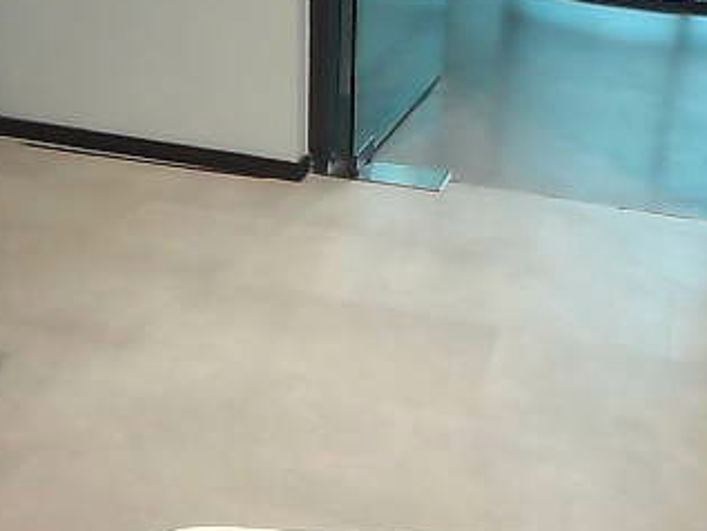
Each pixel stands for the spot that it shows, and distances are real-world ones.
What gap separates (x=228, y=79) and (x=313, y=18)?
27.5cm

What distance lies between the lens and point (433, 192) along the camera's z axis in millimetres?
2556

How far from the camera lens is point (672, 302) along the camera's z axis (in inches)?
81.72

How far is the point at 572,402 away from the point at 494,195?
2.954 feet

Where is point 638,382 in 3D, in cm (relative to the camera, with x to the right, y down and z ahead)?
(51.0, 20.9, 180.7)

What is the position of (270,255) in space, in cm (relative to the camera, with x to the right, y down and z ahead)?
(-18.1, -2.2, 222.2)

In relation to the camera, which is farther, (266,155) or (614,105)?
(614,105)

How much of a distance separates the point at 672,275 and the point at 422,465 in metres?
0.89

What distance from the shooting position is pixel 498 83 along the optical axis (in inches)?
133.81

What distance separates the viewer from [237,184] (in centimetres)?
258.5

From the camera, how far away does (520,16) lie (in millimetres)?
4006

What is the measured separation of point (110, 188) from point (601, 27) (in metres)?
2.18

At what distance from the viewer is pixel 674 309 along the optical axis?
2056mm

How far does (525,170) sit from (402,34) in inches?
22.37

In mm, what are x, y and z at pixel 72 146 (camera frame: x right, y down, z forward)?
(-770, -328, 2781)

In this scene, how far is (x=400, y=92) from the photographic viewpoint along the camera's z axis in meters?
3.01

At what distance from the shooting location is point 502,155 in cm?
281.4

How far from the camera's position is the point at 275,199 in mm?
2502

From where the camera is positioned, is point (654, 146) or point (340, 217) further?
point (654, 146)

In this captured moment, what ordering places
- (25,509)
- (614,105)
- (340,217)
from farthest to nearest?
1. (614,105)
2. (340,217)
3. (25,509)

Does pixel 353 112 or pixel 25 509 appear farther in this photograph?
pixel 353 112

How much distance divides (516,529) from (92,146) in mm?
1755

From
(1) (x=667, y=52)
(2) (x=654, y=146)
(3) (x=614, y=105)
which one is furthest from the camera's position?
(1) (x=667, y=52)
